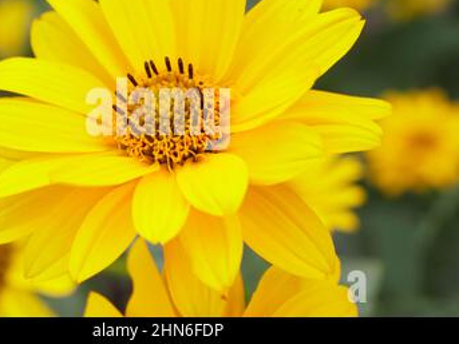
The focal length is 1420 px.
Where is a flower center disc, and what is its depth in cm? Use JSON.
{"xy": [174, 111], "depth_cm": 25.8}
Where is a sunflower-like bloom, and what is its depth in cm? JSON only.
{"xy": [193, 157], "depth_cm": 24.9}
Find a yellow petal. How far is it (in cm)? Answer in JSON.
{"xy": [68, 173], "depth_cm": 22.9}
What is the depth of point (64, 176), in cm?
22.7
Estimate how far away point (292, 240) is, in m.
0.232
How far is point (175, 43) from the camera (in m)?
0.253
